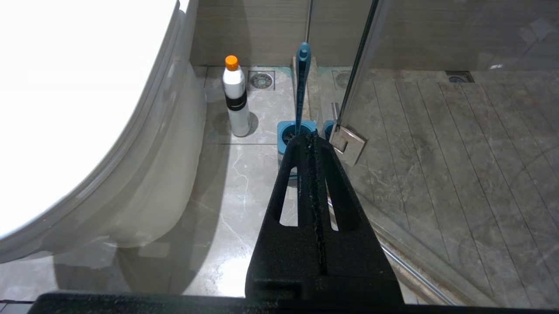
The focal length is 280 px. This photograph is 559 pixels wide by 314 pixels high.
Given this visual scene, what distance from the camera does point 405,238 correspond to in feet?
2.02

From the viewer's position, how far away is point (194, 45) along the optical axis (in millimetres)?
899

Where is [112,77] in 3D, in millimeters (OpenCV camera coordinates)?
(-249, -118, 412)

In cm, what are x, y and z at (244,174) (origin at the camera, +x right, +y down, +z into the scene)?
(-9.8, 4.8, 77.2)

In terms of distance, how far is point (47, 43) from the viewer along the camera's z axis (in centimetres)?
46.4

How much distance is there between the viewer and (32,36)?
1.554 ft

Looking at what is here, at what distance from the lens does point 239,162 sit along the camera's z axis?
2.595 ft

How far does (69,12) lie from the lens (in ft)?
1.67

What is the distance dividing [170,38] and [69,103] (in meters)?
0.18

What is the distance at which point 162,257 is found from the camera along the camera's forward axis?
0.68 m

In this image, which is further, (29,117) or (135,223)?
(135,223)

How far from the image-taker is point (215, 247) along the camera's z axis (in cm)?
68.3

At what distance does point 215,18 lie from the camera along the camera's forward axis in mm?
828

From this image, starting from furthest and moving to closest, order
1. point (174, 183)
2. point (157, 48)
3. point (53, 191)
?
point (174, 183), point (157, 48), point (53, 191)

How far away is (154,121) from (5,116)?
0.20m

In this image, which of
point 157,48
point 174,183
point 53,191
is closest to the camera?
point 53,191

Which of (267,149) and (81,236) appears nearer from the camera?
(81,236)

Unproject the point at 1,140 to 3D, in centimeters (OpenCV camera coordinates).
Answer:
(-36.7, -2.2, 36.6)

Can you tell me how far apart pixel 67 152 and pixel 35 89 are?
0.15 m

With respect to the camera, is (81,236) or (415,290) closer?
(81,236)

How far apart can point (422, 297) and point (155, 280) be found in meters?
0.59

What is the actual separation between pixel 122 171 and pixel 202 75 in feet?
2.11

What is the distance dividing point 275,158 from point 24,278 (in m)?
0.67
